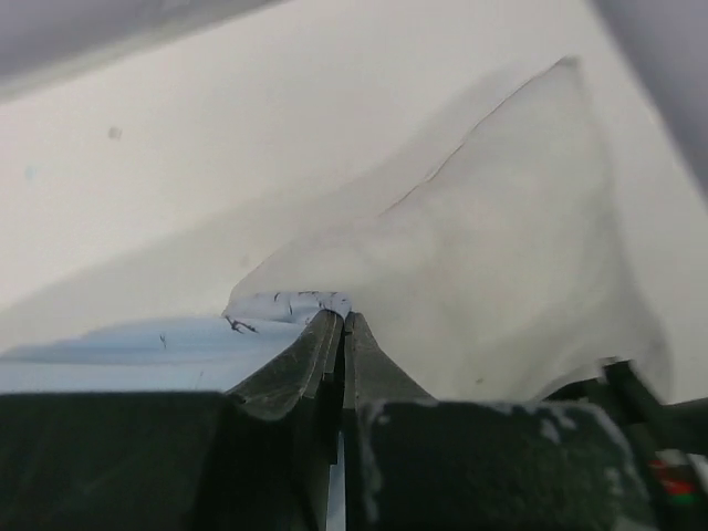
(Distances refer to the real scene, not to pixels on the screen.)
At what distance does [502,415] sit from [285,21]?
0.516 meters

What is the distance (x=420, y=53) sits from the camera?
478 mm

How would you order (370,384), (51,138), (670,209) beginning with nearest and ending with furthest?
(370,384) < (51,138) < (670,209)

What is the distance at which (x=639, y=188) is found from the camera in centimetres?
50.2

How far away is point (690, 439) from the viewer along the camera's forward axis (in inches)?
7.46

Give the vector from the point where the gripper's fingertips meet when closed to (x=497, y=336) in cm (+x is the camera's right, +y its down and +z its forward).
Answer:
(13.1, 4.5, 24.4)

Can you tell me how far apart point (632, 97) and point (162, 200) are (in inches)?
21.64

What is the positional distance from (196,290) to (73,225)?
129mm

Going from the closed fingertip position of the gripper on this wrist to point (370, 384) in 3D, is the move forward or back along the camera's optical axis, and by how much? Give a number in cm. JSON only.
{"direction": "back", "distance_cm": 6.7}

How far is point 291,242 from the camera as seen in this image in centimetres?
42.8

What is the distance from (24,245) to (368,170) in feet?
1.093

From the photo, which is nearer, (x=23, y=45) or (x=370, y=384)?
(x=370, y=384)

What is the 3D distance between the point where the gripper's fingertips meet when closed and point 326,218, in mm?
297

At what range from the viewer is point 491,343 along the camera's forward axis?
39.0 cm

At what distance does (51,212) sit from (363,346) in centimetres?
41.9

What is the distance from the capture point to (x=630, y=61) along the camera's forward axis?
53.5 centimetres

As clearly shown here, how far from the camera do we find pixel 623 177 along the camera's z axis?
50.0cm

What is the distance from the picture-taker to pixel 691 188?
516 millimetres

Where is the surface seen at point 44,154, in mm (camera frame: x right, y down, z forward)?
(-299, -110, 407)

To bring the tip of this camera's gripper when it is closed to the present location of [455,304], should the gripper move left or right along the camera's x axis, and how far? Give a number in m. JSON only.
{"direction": "right", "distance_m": 0.090}

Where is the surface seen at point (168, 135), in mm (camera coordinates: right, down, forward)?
(-188, -133, 425)

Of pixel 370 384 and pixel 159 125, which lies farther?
pixel 159 125

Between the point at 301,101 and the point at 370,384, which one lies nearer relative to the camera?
the point at 370,384

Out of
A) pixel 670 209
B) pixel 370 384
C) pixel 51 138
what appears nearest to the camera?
pixel 370 384

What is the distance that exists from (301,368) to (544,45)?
21.88 inches

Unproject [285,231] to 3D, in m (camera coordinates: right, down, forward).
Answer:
(-0.072, -0.038, 0.429)

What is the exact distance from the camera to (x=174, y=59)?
0.437 metres
